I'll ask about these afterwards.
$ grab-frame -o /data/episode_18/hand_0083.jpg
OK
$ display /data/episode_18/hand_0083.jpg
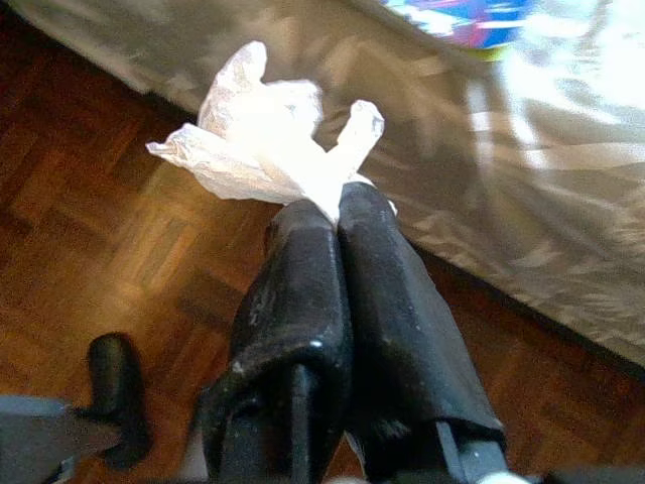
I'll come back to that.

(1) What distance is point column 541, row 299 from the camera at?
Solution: 17.2 inches
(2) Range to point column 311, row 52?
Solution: 10.6 inches
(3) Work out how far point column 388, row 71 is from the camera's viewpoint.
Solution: 10.2 inches
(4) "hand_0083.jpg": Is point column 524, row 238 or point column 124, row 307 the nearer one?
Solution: Point column 524, row 238
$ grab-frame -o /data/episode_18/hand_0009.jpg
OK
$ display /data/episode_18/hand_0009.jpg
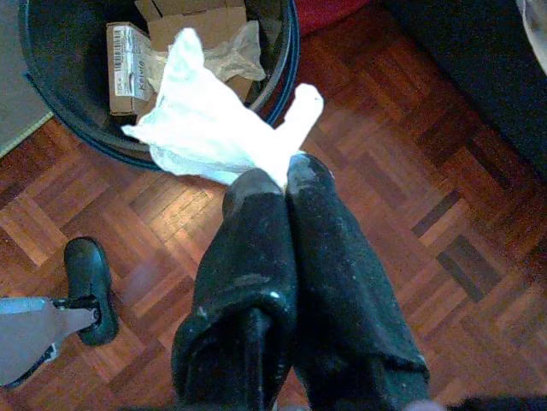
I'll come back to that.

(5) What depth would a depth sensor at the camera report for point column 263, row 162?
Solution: 3.3 inches
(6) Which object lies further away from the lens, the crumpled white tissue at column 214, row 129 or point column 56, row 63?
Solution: Point column 56, row 63
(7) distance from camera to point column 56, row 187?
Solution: 25.1 inches
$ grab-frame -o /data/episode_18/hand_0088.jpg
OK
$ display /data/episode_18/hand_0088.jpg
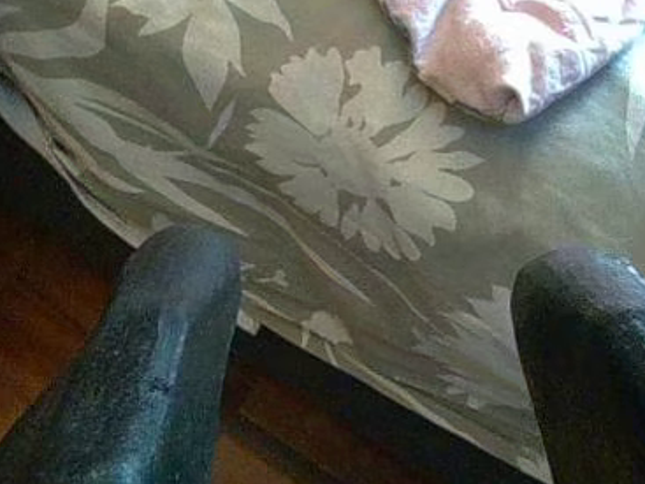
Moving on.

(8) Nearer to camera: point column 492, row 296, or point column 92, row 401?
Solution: Point column 92, row 401
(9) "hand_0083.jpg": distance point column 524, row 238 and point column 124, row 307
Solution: 23.2 inches
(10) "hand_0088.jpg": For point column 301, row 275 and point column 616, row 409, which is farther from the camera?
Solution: Point column 301, row 275
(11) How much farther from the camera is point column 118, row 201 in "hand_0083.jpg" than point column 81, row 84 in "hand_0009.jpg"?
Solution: 8.3 inches
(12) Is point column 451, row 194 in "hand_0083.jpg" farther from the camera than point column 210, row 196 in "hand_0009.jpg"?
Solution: No
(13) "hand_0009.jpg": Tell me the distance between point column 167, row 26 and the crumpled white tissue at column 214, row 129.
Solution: 19.8 inches
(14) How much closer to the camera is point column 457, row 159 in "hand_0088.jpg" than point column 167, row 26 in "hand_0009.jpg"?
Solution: 8.2 inches
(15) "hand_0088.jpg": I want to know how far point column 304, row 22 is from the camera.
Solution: 12.1 inches
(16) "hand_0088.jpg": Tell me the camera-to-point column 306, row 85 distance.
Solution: 12.2 inches
